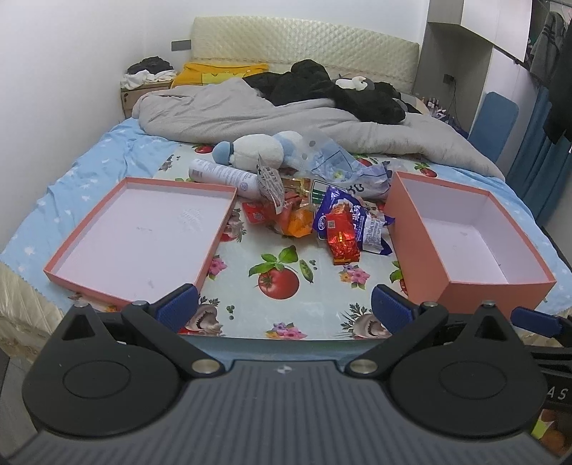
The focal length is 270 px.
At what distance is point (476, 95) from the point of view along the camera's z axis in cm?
151.9

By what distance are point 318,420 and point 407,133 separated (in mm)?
1049

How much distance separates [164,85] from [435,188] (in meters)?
1.814

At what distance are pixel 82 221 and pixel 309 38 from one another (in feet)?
6.441

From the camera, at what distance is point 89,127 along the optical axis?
1.277m

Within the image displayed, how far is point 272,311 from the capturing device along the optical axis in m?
0.394

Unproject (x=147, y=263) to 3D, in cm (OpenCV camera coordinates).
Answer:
(-25.0, 7.0, 43.3)

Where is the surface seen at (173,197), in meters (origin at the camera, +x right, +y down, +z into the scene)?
(-0.268, -0.064, 0.597)

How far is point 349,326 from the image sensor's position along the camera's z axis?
0.384 m

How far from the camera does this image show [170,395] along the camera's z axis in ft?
0.150

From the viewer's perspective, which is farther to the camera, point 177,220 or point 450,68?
point 450,68

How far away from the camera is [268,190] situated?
1.577 feet

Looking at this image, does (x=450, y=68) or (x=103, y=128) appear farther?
(x=450, y=68)

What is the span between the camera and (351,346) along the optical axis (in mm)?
353

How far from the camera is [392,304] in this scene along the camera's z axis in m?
0.113

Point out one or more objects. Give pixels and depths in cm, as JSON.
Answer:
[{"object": "shallow salmon-pink cardboard lid", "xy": [107, 272], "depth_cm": 40.1}, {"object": "deep salmon-pink cardboard box", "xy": [497, 292], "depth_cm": 31.2}]

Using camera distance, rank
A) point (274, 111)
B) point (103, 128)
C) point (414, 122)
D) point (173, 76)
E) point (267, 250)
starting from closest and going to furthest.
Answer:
point (267, 250), point (274, 111), point (414, 122), point (103, 128), point (173, 76)

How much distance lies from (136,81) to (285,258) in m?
1.830
